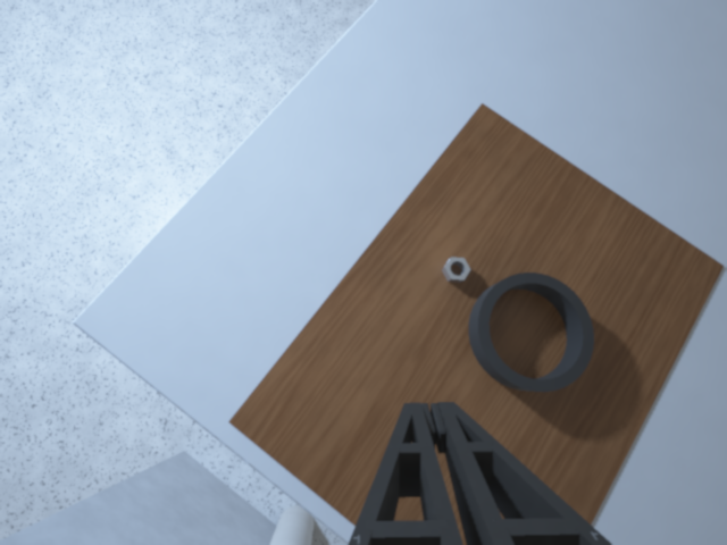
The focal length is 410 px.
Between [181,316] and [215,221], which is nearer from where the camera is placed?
[181,316]

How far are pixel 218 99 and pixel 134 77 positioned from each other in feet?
0.92

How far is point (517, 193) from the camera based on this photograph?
0.38m

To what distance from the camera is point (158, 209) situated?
1.23 meters

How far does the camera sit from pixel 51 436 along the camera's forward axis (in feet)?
3.49

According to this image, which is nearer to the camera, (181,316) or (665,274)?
(181,316)

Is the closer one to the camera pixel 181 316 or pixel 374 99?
pixel 181 316

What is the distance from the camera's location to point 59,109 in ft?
4.24

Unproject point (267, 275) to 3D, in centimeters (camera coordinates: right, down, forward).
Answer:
(-8.1, 0.2, 34.7)

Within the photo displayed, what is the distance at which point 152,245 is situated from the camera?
0.35 metres

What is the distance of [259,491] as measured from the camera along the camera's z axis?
1065mm

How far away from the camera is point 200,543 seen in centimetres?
75.3

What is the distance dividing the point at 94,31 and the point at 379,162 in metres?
1.52

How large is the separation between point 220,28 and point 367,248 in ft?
4.64

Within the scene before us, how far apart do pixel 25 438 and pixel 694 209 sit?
144.2 cm

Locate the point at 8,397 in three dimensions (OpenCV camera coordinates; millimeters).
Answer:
(-930, 329, 1079)

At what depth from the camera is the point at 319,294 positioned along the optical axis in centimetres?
34.6
